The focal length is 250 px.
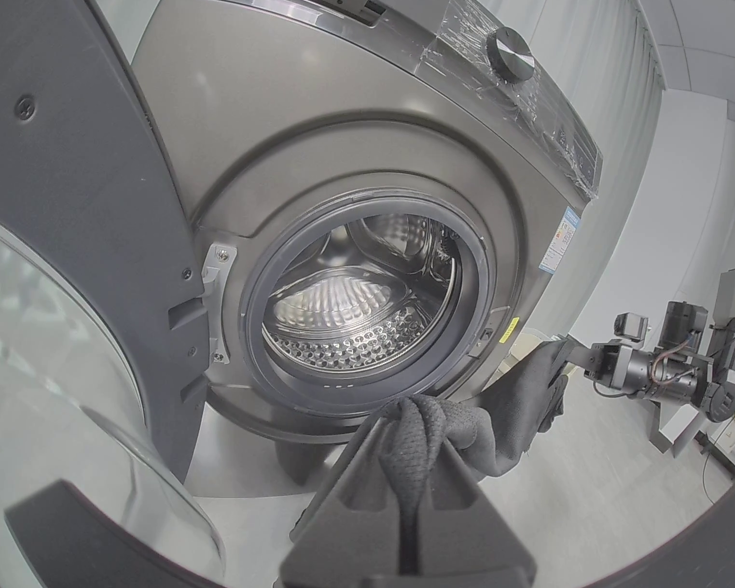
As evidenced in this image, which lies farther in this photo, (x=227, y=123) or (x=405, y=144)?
(x=405, y=144)

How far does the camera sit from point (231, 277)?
0.221 meters

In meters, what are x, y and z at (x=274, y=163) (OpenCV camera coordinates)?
(-0.078, -0.105, 0.185)

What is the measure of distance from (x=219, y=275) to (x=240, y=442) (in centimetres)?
25.9

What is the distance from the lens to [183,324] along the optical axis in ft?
0.524

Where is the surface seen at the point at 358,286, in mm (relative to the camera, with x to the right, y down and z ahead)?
(-22, -18, 609)

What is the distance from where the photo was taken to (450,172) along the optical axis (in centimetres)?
23.7

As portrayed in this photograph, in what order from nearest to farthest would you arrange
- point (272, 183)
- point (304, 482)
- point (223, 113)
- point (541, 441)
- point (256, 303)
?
point (223, 113) → point (272, 183) → point (256, 303) → point (304, 482) → point (541, 441)

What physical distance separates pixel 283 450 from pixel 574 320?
2.639 meters

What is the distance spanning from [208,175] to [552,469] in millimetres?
1212

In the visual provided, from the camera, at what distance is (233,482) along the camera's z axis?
37.1 centimetres

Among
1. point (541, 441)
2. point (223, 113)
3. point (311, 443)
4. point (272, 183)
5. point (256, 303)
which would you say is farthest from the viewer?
point (541, 441)

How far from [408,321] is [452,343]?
4.84 inches

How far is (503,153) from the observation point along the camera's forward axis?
0.229 metres

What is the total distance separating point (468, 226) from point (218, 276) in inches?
10.56

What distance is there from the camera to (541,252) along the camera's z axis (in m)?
0.336

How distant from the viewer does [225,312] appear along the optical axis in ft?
0.766

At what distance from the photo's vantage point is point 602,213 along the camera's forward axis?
1.278 metres

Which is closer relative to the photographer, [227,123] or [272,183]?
[227,123]

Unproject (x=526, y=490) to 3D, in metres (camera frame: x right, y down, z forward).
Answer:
(0.490, 0.650, 0.584)

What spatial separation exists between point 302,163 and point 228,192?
0.065 m

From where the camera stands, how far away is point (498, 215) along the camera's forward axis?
0.281 metres

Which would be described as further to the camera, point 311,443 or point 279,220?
point 311,443
